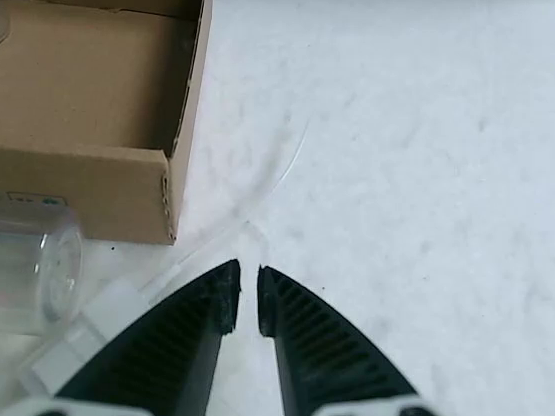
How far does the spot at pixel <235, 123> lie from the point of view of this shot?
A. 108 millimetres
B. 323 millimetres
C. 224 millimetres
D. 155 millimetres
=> C
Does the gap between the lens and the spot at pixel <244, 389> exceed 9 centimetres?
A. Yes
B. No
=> A
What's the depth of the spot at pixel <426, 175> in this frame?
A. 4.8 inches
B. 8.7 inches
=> B
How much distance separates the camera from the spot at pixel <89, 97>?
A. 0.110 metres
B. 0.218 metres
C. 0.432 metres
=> B
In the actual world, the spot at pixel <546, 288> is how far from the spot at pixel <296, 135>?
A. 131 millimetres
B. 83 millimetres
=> A
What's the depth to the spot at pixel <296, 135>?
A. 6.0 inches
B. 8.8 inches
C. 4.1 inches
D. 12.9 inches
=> B
